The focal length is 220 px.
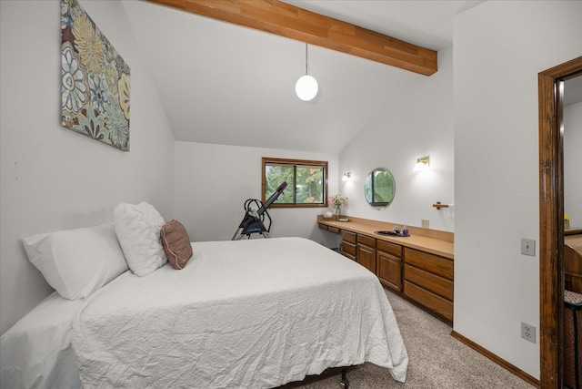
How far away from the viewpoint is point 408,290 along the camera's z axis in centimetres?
249

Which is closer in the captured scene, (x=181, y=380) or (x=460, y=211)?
(x=181, y=380)

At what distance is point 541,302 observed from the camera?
1427 mm

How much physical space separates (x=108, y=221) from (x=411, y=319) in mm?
2980

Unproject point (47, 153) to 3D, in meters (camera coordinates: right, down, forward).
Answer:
(-1.36, -0.23, 1.21)

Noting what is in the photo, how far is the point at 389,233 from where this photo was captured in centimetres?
320

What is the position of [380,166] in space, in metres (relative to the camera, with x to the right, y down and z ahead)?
(1.55, -0.49, 3.75)

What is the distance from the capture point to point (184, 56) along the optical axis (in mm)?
2641

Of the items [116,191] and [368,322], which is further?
[116,191]

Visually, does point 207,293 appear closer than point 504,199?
Yes

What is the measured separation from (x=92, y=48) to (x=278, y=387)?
266cm

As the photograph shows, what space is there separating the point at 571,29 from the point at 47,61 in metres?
3.07

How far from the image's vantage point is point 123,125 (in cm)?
196

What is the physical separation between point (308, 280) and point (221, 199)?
321 cm

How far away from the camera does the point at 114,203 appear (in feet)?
6.23

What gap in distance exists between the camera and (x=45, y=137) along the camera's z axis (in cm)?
120

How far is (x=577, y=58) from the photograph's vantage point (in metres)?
1.29

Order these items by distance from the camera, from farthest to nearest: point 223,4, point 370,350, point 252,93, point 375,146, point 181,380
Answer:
1. point 375,146
2. point 252,93
3. point 223,4
4. point 370,350
5. point 181,380

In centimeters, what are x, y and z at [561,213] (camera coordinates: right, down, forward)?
(173, 12, 139)

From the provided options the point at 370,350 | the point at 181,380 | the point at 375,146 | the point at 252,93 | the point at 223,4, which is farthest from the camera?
the point at 375,146

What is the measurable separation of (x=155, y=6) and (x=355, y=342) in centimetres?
336

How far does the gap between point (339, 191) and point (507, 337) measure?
3.56 metres

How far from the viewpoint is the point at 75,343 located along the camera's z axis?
949 millimetres
